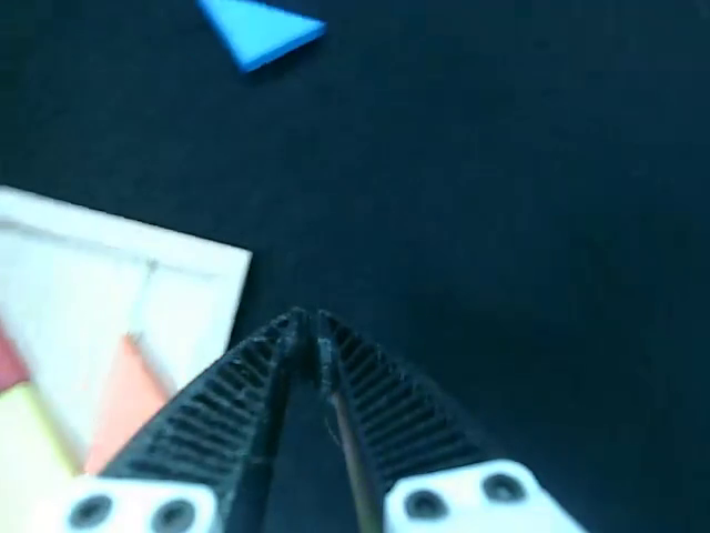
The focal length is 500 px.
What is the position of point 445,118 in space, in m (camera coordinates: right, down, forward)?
(0.040, -0.058, 0.207)

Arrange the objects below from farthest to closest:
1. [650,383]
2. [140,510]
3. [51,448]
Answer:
[650,383] → [51,448] → [140,510]

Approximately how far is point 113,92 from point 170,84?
2.1 cm

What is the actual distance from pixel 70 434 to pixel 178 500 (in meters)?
0.125

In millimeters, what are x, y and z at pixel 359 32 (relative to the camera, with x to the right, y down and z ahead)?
(5, -93, 209)

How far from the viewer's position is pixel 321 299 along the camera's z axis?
0.190 m

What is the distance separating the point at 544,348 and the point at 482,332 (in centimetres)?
2.6

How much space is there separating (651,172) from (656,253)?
35 mm

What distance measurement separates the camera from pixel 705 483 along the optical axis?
197 mm

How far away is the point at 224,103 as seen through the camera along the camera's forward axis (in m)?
0.198

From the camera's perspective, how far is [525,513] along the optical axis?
0.072 metres

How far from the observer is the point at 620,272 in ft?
0.676

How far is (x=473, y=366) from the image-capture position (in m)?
0.193

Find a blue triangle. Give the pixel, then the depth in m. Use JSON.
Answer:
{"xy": [261, 31], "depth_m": 0.197}

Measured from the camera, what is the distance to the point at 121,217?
18.7 cm

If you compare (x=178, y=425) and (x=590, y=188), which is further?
(x=590, y=188)

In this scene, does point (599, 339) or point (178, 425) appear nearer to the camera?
point (178, 425)

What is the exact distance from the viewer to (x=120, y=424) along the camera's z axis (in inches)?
6.87
